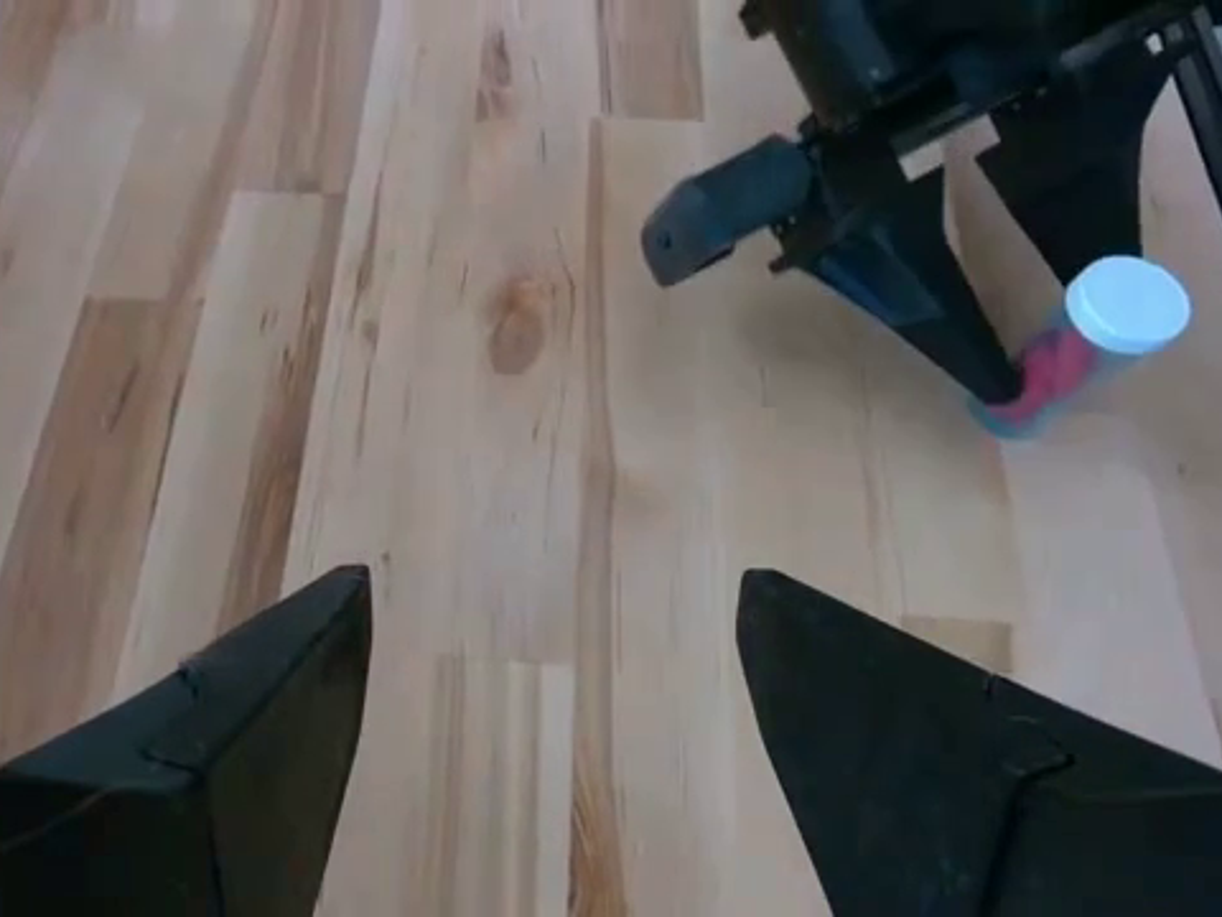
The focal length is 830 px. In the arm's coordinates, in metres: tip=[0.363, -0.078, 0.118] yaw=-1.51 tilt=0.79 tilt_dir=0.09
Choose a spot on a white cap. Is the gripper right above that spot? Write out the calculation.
White cap: pixel (1129, 304)
Going straight down, the gripper lands at: (549, 739)
Error right in the picture ≈ 0.149 m
Error up in the picture ≈ 0.096 m
Picture right, in the arm's axes = (cos(yaw), sin(yaw)) = (cos(-1.51), sin(-1.51)) = (0.061, -0.998)
Picture up, in the arm's axes = (-sin(yaw), cos(yaw)) = (0.998, 0.061)
Move = error right × picture right + error up × picture up = 0.149 × (0.061, -0.998) + 0.096 × (0.998, 0.061) = (0.105, -0.143) m
Target = tip + move = (0.363, -0.078) + (0.105, -0.143) = (0.468, -0.221) m
Distance to move = √(0.105² + (-0.143)²) = 0.177 m
Lined up (within 0.02 m)? 0.177 ≥ 0.02, so no
